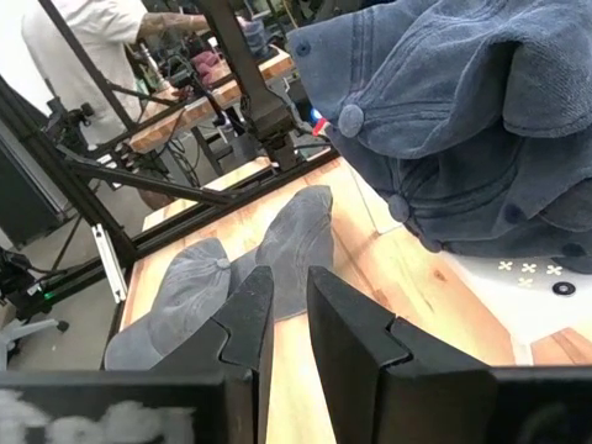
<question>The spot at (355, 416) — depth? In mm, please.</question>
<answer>Estimated at 73 millimetres.</answer>
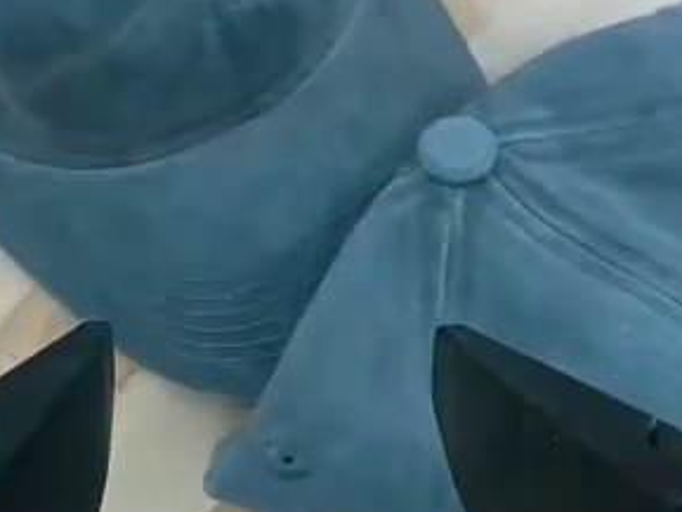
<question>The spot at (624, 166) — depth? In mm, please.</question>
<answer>Estimated at 185 millimetres.</answer>
